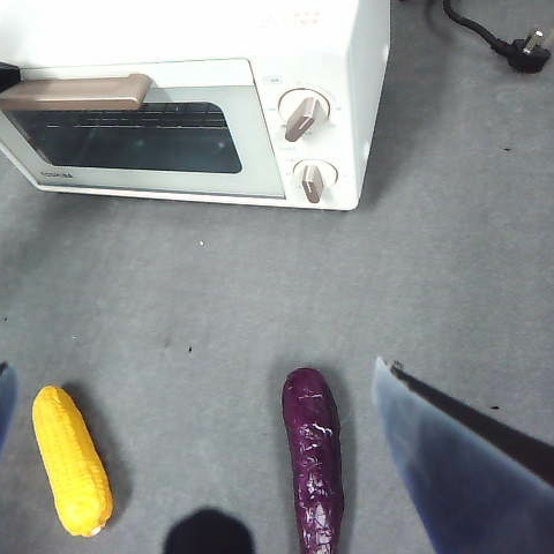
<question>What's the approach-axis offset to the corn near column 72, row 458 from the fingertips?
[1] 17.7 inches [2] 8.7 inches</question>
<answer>[2] 8.7 inches</answer>
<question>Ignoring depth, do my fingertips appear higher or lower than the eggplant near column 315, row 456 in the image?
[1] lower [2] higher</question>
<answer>[2] higher</answer>
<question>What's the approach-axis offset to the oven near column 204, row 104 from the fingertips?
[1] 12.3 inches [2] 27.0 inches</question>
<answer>[1] 12.3 inches</answer>
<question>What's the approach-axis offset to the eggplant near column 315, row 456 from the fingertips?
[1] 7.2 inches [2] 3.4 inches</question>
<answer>[1] 7.2 inches</answer>
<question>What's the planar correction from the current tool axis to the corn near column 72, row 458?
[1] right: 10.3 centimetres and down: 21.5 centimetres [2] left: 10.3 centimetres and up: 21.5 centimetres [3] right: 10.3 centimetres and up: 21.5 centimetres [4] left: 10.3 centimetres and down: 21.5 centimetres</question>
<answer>[4] left: 10.3 centimetres and down: 21.5 centimetres</answer>
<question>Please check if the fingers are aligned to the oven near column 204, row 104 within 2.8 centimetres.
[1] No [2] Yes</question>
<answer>[1] No</answer>
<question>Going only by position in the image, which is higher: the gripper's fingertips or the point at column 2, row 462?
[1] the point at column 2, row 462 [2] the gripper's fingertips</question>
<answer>[2] the gripper's fingertips</answer>
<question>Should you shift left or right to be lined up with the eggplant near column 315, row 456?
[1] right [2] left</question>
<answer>[1] right</answer>
